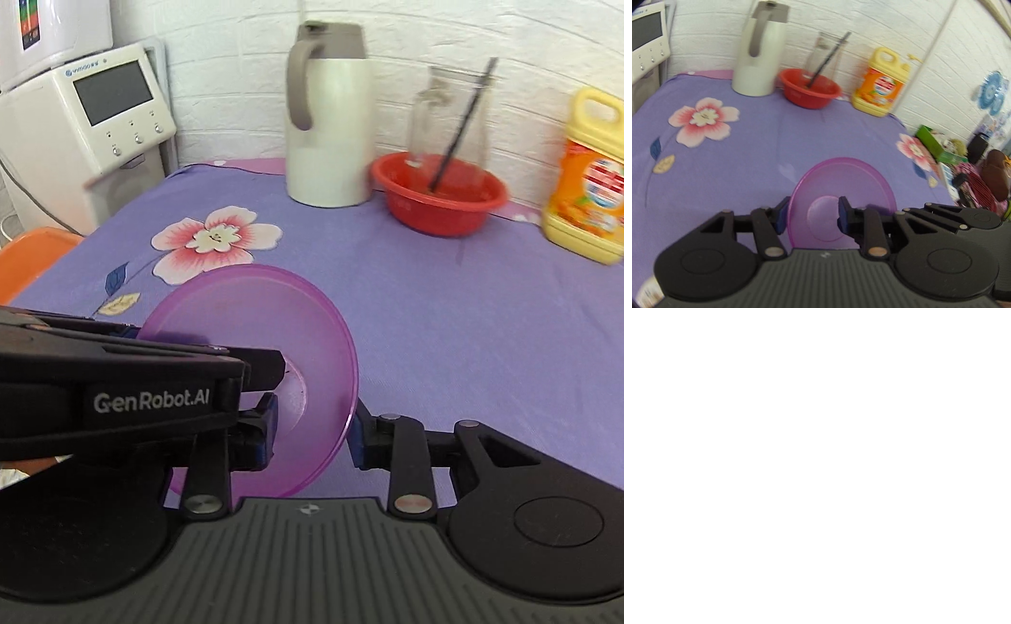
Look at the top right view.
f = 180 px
Point (x=740, y=23) nearer to the lens than point (x=864, y=46)?
Options: Yes | No
=> Yes
For this image, determine the depth of the purple flowered tablecloth at (x=764, y=146).
Options: 1297 millimetres | 637 millimetres | 2639 millimetres | 313 millimetres
=> 313 millimetres
The translucent purple bowl at (x=843, y=189) — depth?
Options: 171 millimetres | 266 millimetres
=> 171 millimetres
how far away is the translucent purple bowl at (x=843, y=189) from the purple flowered tablecloth at (x=764, y=146)
Options: 862 millimetres | 200 millimetres | 325 millimetres | 530 millimetres
=> 200 millimetres
point (x=843, y=113) vs point (x=771, y=171), which is further away
Options: point (x=771, y=171) | point (x=843, y=113)
=> point (x=843, y=113)
Between point (x=777, y=105) and point (x=940, y=86), which is nearer the lens?
Options: point (x=777, y=105) | point (x=940, y=86)
=> point (x=777, y=105)
So how far is point (x=777, y=105) from point (x=916, y=173)?
Options: 2350 millimetres | 1317 millimetres | 413 millimetres | 738 millimetres
=> 413 millimetres
How far does point (x=916, y=173) lie from the point of view of this shot?
Options: 212 millimetres | 439 millimetres
=> 439 millimetres
